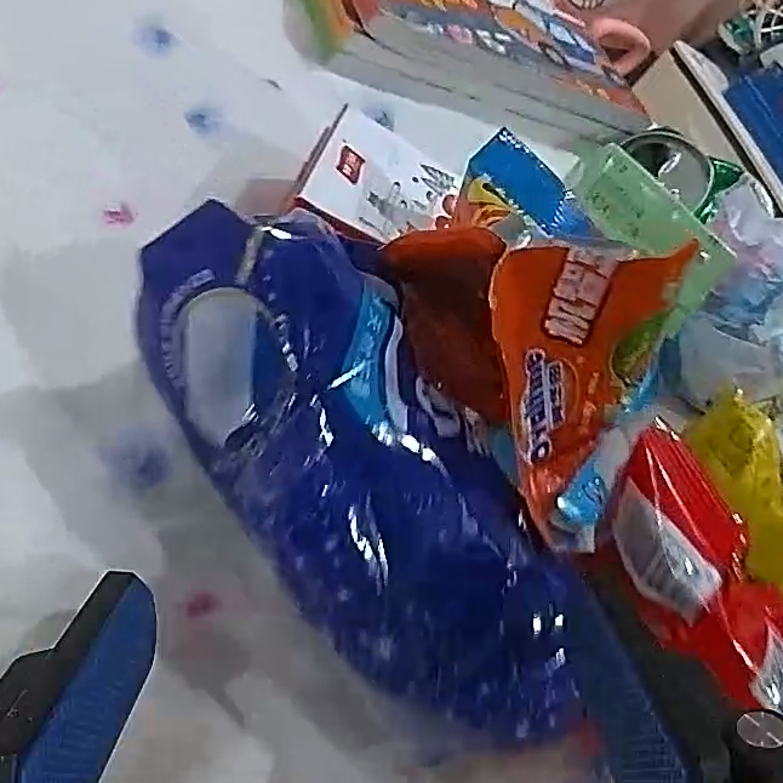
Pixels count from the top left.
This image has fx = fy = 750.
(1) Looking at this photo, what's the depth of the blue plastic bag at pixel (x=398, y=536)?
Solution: 0.118 meters.
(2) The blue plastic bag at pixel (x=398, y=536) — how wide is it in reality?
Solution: 0.041 meters.
